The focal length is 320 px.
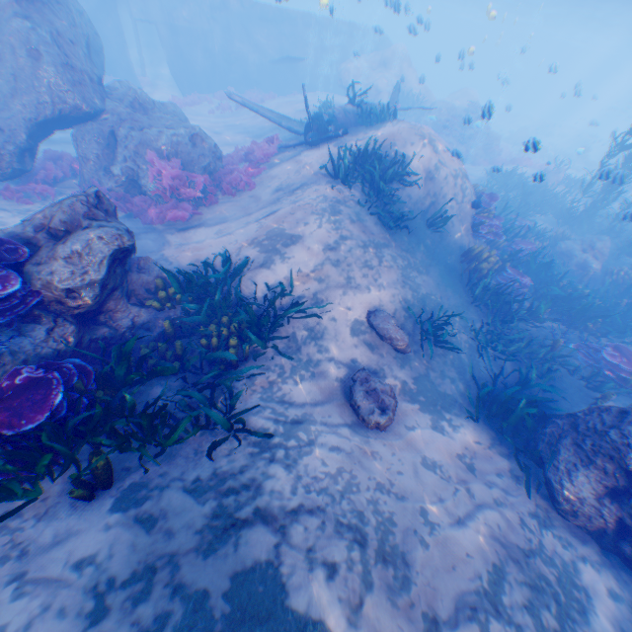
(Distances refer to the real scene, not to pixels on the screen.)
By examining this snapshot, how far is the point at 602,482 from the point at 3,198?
661 inches

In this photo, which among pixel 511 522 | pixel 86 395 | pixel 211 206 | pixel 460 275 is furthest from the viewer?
pixel 211 206

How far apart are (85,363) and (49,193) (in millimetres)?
8935

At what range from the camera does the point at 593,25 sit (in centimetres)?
4247

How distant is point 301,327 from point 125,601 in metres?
5.18

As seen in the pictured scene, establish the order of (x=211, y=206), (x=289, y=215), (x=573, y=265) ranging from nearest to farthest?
(x=289, y=215) < (x=211, y=206) < (x=573, y=265)

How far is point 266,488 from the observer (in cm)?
427

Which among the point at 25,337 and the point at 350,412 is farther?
the point at 350,412

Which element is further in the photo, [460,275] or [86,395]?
[460,275]

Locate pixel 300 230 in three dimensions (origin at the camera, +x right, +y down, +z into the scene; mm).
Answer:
(-412, -2300, 8508)

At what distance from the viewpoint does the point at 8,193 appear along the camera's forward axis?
9.84m

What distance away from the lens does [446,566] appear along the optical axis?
13.2ft

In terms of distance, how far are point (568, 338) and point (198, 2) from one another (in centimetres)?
3296

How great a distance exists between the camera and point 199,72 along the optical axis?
25.3 m

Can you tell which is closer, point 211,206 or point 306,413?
point 306,413

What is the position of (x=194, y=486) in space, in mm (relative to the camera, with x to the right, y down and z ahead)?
(-1604, 2240, 4156)

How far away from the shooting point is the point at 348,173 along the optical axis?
1013 centimetres

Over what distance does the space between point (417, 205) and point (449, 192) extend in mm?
1406

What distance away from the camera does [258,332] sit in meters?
6.96

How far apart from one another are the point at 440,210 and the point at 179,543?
11.3m

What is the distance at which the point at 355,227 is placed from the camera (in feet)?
29.3

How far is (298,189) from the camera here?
10.1m

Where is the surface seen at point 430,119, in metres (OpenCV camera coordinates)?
(8.23, -14.14, 22.80)
